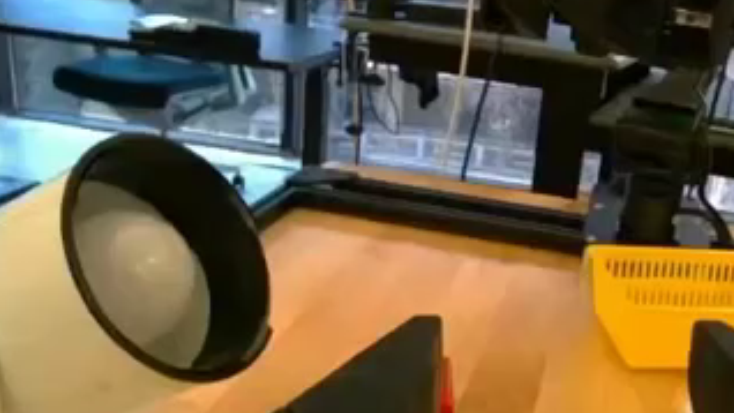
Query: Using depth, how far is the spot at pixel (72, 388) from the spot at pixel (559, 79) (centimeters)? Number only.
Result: 89
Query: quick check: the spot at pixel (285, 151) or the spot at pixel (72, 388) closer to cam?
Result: spot at pixel (72, 388)
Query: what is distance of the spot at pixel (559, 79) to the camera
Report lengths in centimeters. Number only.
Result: 107
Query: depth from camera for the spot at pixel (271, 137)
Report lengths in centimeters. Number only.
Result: 368
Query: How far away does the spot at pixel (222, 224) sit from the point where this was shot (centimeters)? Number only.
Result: 38
